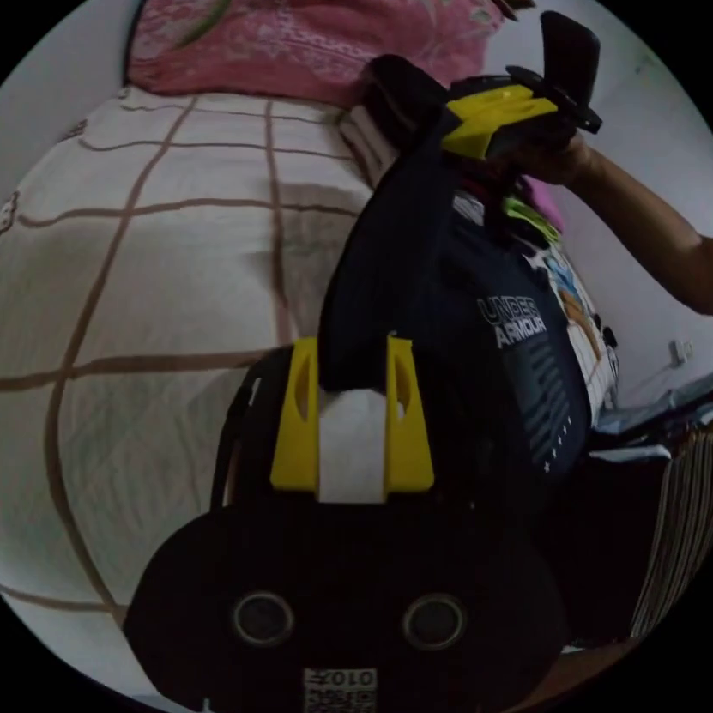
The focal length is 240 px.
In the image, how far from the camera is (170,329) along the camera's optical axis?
0.164 meters

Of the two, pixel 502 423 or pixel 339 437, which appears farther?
pixel 502 423

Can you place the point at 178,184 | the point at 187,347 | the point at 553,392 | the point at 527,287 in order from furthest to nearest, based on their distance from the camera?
1. the point at 527,287
2. the point at 553,392
3. the point at 178,184
4. the point at 187,347

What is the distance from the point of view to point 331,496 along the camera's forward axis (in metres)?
0.182

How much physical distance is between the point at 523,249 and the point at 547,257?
41.8 cm

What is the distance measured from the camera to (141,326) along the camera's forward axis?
0.497 feet

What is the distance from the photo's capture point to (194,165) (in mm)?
236

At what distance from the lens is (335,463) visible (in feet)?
0.635

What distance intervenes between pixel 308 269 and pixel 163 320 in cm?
15.7

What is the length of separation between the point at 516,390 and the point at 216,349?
411 mm

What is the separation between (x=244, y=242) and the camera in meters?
0.226

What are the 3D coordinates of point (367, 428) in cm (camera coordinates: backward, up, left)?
(-21.8, -6.7, -1.1)

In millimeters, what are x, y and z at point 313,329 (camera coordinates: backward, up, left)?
(-226, 25, 41)

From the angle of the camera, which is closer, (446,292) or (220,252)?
(220,252)

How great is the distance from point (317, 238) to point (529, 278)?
63.6cm

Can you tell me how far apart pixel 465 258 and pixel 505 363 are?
0.209 m

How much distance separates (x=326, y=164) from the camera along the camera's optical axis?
0.364 metres

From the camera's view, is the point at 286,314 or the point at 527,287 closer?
the point at 286,314

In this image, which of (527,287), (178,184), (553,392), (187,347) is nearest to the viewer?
(187,347)

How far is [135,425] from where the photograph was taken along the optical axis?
0.128 metres

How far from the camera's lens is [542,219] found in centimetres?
52.3

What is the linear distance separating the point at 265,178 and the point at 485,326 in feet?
1.336

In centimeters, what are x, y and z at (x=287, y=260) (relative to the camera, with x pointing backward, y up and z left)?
(-24.2, 10.4, 7.5)
